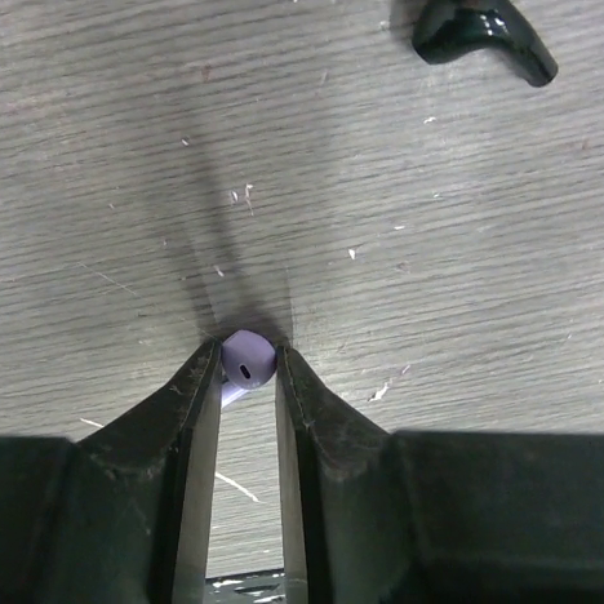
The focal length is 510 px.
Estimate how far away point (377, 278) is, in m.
0.14
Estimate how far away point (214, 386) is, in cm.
13.7
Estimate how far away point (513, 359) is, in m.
0.16
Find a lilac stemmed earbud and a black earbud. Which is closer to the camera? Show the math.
Lilac stemmed earbud: pixel (249, 358), depth ≈ 14.2 cm
Black earbud: pixel (465, 17), depth ≈ 9.0 cm
Compare the depths: 9.0 < 14.2
Answer: black earbud
